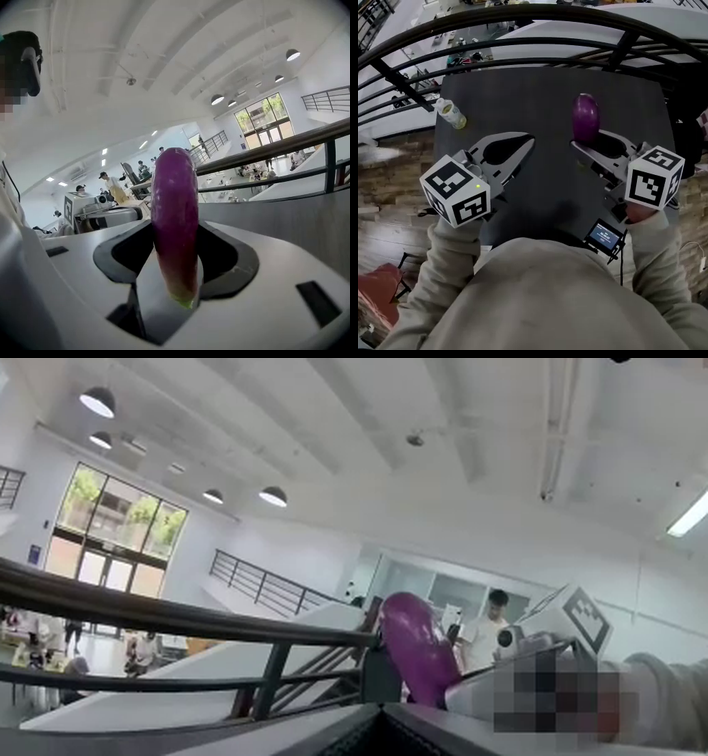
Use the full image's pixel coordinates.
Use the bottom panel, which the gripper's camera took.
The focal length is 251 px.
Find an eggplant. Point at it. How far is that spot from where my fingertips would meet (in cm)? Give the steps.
Where the fingertips would meet: pixel (398, 692), depth ~ 11.0 cm
Eggplant: pixel (417, 646), depth ~ 17.3 cm
Forward = object depth - fingertip depth = 17.3 - 11.0 = 6.3 cm
Right of the fingertips ~ 1.8 cm
Down from the fingertips ~ -0.4 cm
Total distance = sqrt(forward**2 + right**2 + down**2) = sqrt(6.3**2 + 1.8**2 + (-0.4)**2) = 6.6 cm
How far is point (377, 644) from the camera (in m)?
1.147
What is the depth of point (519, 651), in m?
0.214
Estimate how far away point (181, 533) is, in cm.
556.0
